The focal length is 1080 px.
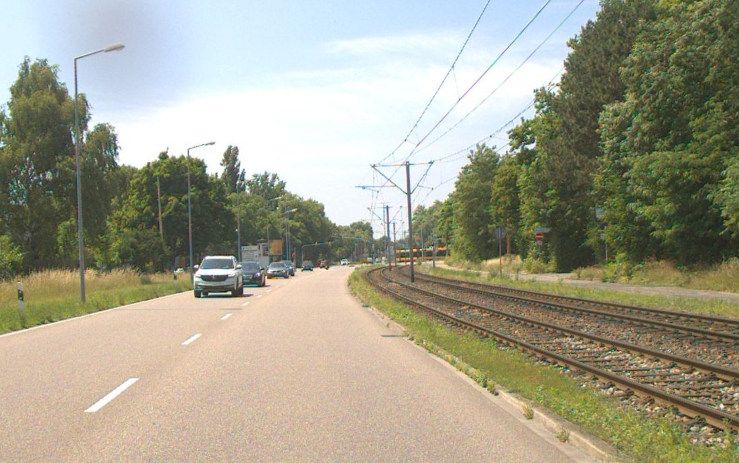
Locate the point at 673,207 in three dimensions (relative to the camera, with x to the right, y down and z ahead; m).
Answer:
(12.76, -0.93, 46.40)

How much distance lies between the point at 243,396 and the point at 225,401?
15.4 inches

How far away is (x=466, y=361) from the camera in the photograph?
15348mm

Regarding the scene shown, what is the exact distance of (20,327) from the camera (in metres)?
25.2

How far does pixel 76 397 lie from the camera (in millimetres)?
11719

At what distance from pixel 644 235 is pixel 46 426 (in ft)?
159

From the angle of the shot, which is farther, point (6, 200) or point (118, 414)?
point (6, 200)

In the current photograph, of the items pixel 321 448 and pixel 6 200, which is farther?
pixel 6 200

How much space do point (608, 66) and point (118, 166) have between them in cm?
3210

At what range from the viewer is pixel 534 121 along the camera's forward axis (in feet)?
250

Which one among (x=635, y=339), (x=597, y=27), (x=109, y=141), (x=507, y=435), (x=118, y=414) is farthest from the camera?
(x=109, y=141)

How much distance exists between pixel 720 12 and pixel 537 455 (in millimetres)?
39042

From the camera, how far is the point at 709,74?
46.3m

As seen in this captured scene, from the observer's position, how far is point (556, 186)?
7260cm

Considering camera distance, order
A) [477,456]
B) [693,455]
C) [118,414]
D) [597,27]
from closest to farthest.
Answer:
[693,455] < [477,456] < [118,414] < [597,27]

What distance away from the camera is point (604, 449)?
840 cm

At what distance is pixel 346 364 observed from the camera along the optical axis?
15.5 metres

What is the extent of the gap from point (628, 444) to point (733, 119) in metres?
39.8

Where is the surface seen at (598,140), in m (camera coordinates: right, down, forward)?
(12.96, -4.89, 62.26)

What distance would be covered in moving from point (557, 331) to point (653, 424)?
1402cm

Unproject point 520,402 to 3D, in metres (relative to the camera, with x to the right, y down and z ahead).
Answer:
(1.59, 1.71, 11.45)

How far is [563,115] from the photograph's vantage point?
203 ft

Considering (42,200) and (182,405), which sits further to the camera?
(42,200)
